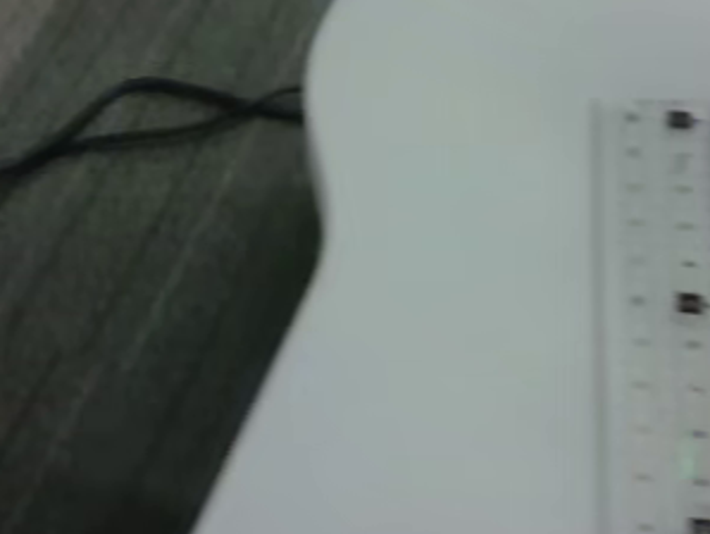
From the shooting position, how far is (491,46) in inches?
12.92

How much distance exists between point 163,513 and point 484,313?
2.648 ft

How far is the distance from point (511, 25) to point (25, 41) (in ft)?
3.263

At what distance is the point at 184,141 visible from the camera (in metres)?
1.221

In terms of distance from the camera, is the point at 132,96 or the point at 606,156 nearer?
the point at 606,156

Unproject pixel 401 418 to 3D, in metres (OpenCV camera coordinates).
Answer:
(0.009, 0.029, 0.280)

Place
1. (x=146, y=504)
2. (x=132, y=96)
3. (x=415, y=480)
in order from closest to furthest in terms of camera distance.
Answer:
(x=415, y=480) < (x=146, y=504) < (x=132, y=96)

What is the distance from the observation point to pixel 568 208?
12.03 inches

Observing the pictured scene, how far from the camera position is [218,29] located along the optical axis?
1.273 metres

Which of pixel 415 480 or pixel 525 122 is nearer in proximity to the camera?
pixel 415 480

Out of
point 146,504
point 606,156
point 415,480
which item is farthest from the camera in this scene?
point 146,504

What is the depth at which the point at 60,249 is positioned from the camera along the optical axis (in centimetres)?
116.7

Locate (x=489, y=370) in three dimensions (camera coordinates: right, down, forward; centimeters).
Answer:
(2.7, 2.1, 28.6)

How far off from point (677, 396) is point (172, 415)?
33.28 inches

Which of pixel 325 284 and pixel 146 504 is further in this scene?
pixel 146 504

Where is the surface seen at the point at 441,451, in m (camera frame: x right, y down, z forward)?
(0.017, 0.035, 0.277)

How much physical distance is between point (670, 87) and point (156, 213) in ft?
2.930

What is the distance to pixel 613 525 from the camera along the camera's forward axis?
270 mm

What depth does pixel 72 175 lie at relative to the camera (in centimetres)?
120.2

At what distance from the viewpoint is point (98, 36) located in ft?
4.153

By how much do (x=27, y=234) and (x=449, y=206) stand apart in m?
0.912

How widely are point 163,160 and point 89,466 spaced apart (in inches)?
10.70

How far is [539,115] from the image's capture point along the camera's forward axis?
12.52 inches
